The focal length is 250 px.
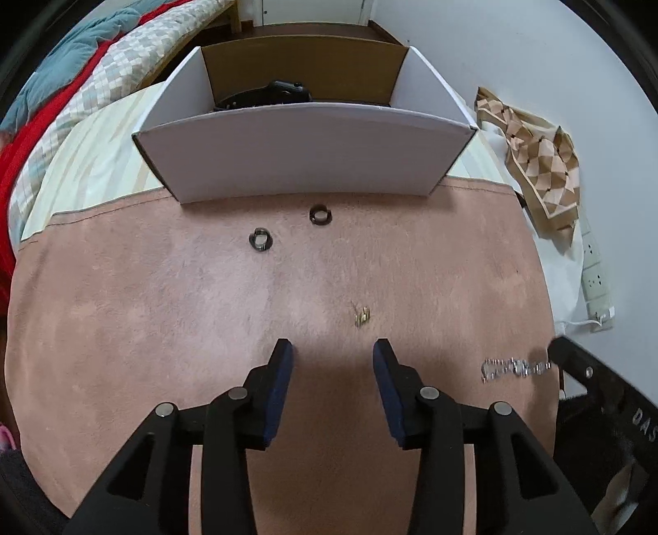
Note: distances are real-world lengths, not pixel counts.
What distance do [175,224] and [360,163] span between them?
0.125 meters

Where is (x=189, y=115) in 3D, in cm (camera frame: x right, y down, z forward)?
(-10.3, -12.0, 13.4)

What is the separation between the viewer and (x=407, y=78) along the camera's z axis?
0.154 meters

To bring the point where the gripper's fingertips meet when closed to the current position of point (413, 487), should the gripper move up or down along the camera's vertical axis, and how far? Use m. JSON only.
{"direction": "down", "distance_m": 0.094}

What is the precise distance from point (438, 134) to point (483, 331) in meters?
0.125

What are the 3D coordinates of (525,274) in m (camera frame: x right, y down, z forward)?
(0.160, -0.004, 0.162)

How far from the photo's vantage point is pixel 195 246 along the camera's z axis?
0.463 ft

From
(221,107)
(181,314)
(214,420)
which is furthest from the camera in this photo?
(221,107)

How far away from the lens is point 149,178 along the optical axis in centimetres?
15.3

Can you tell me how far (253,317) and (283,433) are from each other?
0.216ft

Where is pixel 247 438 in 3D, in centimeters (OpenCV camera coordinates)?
(-2.5, 4.8, 6.3)

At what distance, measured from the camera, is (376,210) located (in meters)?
0.161

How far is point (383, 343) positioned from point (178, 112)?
0.189 metres

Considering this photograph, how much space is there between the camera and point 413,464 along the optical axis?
11.5cm

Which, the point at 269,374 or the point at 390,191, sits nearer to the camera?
the point at 269,374

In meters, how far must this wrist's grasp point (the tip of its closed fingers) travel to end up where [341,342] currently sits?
0.007

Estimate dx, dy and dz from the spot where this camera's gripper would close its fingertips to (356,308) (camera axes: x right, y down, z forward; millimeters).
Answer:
(15, -18, 10)

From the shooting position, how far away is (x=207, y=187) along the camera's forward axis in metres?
0.137

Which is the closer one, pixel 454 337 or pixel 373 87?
pixel 454 337

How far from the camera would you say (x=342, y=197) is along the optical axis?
0.529 feet

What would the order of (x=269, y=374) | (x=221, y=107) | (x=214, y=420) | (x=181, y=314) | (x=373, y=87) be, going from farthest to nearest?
(x=373, y=87) > (x=221, y=107) > (x=181, y=314) > (x=269, y=374) > (x=214, y=420)

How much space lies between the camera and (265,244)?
0.475ft

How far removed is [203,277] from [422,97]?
19.7cm

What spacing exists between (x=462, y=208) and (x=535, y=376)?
14.6 cm

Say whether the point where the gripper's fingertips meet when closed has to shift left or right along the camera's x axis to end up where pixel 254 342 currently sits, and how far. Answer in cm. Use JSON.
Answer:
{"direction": "left", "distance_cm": 4.1}

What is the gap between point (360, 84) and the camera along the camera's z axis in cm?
17.8
